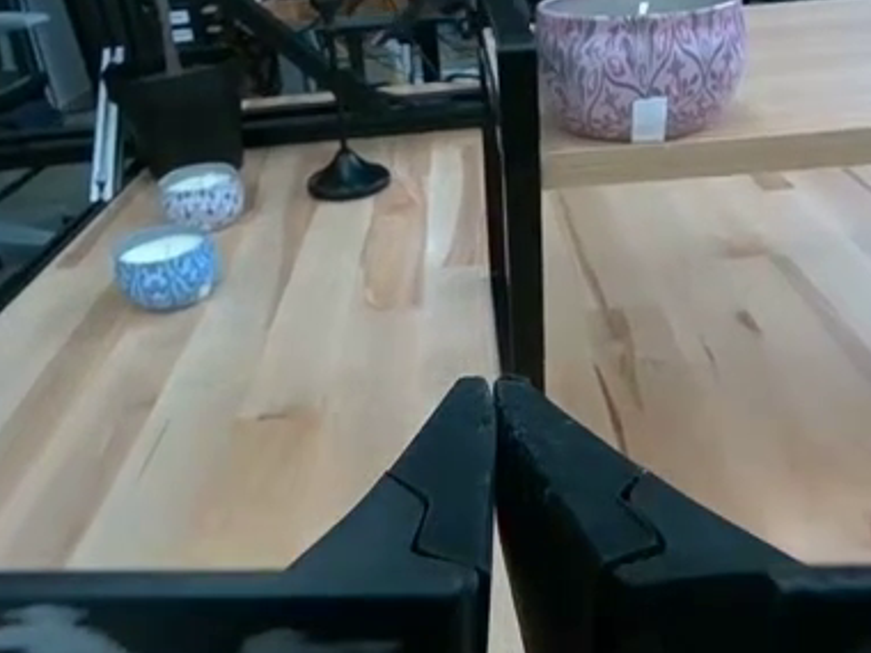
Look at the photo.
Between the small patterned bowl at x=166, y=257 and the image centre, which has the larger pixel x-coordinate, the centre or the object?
the centre
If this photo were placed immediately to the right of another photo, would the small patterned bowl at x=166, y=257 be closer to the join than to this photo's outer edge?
yes
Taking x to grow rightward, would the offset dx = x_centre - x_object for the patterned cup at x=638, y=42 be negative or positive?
negative
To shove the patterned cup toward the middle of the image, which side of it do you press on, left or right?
right
